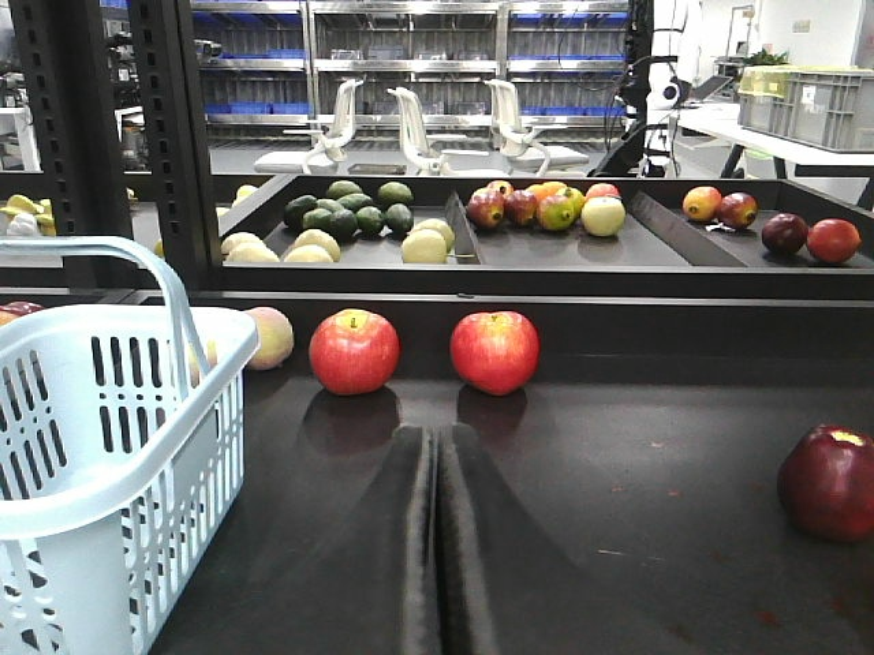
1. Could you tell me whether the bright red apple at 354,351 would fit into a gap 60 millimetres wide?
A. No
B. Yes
A. No
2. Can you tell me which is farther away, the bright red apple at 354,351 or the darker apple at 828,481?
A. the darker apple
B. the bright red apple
B. the bright red apple
